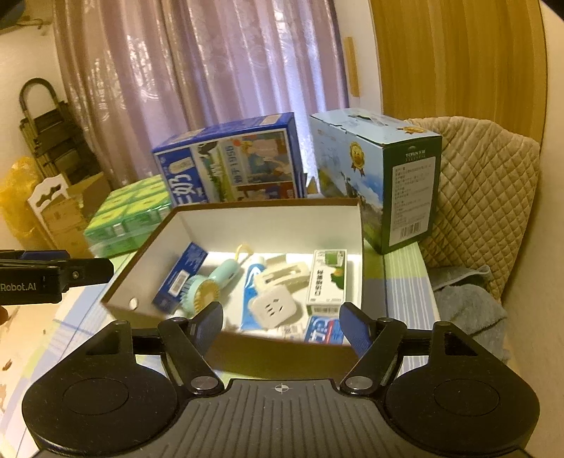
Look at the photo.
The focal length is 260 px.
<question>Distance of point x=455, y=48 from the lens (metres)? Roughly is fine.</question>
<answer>The distance from the camera to point x=455, y=48 is 0.35 m.</answer>
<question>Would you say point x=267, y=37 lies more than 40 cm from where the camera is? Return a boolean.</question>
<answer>true</answer>
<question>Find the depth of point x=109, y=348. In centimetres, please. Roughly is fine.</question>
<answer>Seen from the camera, point x=109, y=348 lies at a depth of 7 cm.</answer>
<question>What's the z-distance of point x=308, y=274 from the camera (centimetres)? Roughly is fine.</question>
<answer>Point x=308, y=274 lies at roughly 41 cm from the camera.</answer>
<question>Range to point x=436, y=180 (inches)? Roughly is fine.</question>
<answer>Seen from the camera, point x=436, y=180 lies at a depth of 15 in.</answer>
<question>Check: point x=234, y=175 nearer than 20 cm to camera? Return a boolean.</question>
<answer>false</answer>
